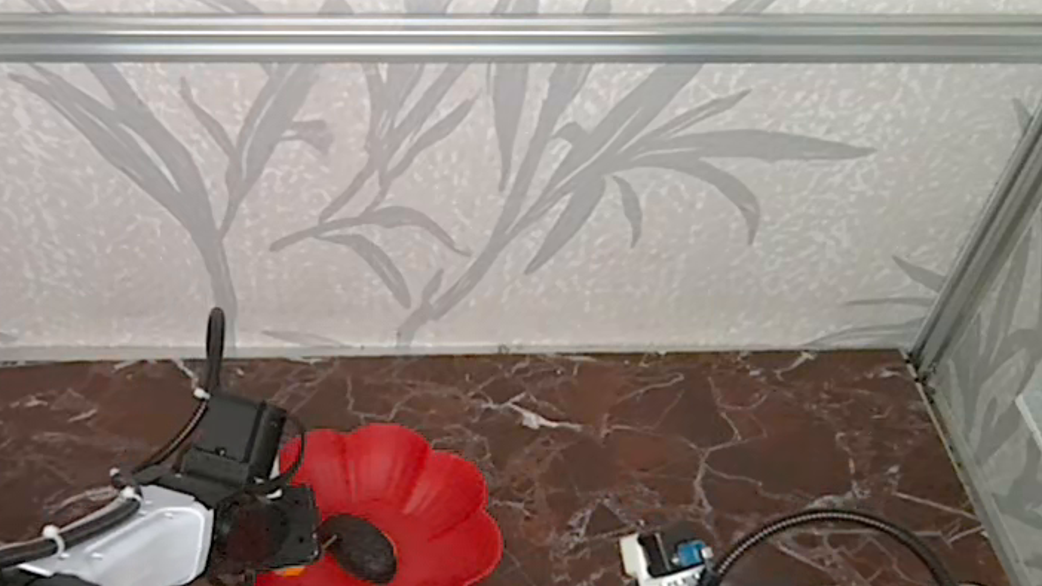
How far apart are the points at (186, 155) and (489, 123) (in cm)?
29.9
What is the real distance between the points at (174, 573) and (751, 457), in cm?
71.1
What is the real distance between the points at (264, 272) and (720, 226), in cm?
49.0
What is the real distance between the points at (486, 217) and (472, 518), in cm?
32.4
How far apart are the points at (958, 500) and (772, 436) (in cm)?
19.0
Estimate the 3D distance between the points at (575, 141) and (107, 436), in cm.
57.0
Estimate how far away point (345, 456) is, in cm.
110.2
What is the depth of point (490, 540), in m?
1.024
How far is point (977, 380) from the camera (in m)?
1.213
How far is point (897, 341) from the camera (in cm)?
127.1
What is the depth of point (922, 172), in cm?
110.5
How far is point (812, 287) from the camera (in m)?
1.222
